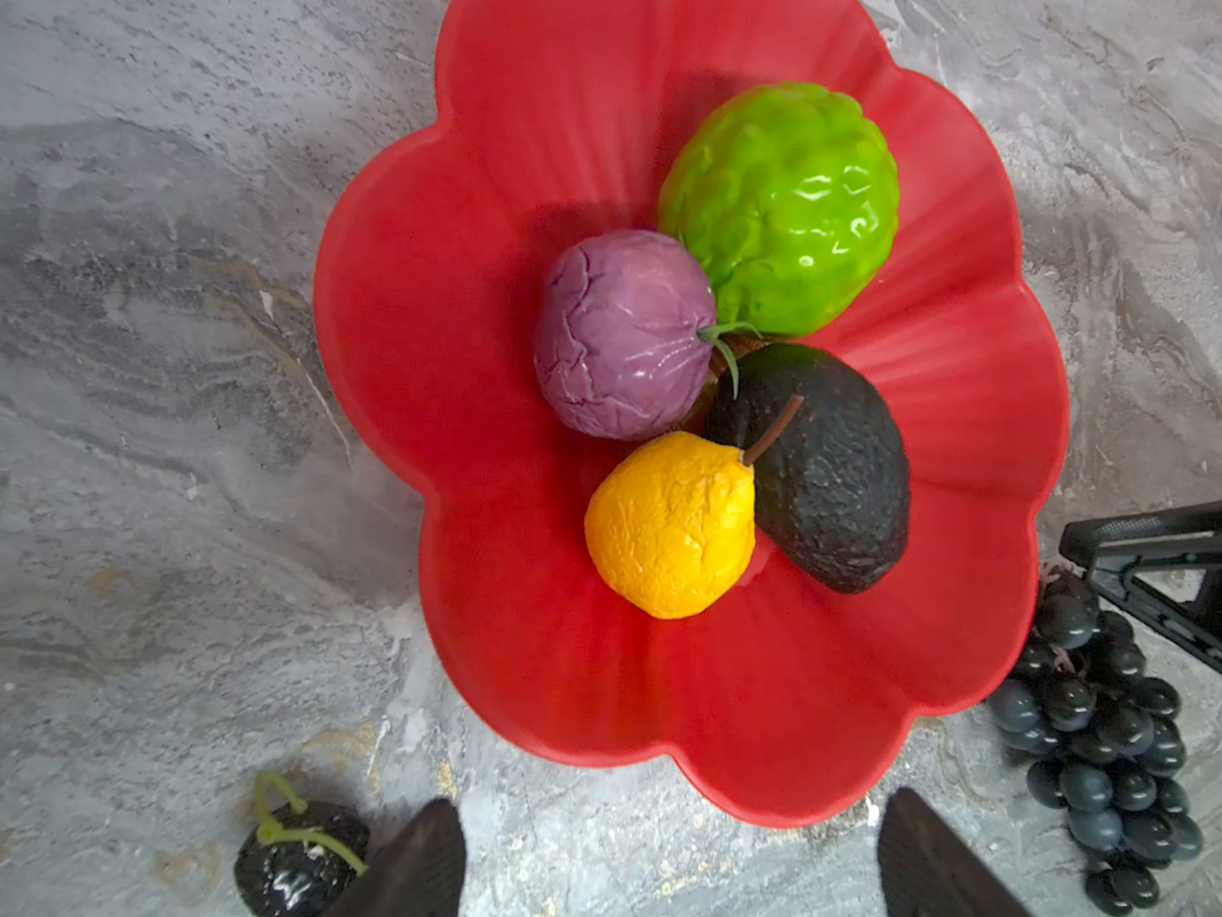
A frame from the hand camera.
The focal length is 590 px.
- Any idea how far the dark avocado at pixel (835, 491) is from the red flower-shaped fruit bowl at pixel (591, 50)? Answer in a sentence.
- The segment joining the dark avocado at pixel (835, 491) and the red flower-shaped fruit bowl at pixel (591, 50) has a length of 14.5 cm.
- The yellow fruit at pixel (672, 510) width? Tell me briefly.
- The yellow fruit at pixel (672, 510) measures 5.2 cm across.
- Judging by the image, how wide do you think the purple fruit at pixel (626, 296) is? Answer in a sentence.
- Measured across, the purple fruit at pixel (626, 296) comes to 4.9 cm.
